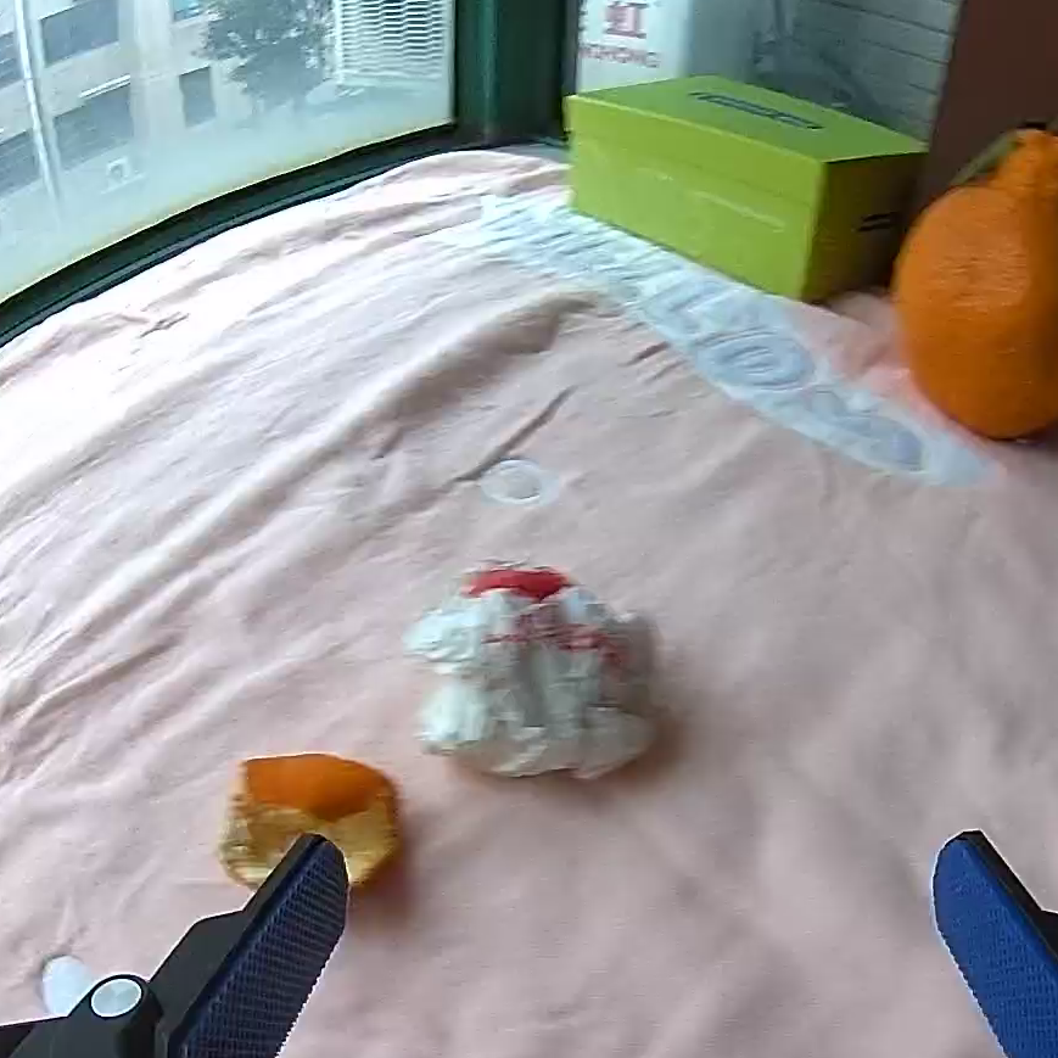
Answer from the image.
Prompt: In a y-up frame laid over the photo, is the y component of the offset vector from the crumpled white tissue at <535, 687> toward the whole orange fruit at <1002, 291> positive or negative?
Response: positive

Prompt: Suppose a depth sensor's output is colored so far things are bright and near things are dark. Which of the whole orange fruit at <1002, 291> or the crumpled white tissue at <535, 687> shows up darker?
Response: the crumpled white tissue

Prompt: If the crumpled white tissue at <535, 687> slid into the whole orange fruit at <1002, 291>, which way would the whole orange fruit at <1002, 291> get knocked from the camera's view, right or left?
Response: right

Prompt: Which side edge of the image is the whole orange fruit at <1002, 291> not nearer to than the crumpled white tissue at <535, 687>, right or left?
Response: left

